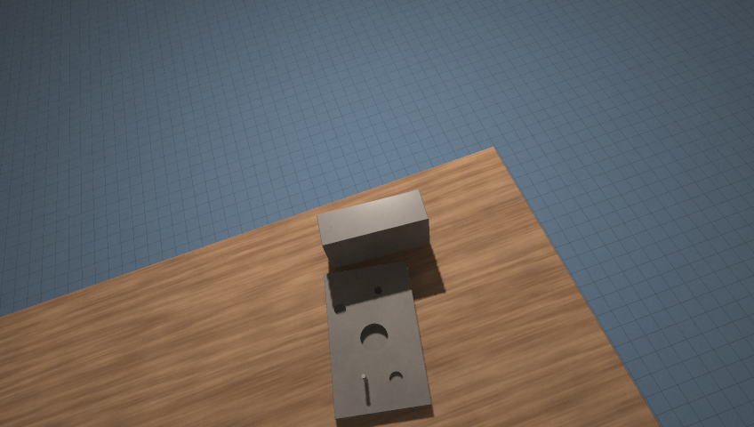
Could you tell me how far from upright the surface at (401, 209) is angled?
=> 90 deg
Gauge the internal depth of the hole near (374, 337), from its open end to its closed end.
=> 0.009 m
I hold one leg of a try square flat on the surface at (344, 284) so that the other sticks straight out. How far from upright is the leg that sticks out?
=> 0 deg
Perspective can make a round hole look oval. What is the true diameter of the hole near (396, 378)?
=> 0.014 m
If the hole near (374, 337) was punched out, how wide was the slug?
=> 0.031 m
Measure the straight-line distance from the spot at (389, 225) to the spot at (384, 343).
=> 0.133 m
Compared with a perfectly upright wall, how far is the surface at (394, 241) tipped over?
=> 0 deg
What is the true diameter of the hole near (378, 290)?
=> 0.010 m
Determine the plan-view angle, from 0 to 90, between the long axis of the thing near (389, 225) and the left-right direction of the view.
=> 13 deg
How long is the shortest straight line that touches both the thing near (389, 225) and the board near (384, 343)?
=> 0.009 m
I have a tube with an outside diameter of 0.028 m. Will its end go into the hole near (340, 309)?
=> No
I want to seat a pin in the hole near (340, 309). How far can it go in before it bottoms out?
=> 0.004 m
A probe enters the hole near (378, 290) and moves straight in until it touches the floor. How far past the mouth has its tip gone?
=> 0.007 m
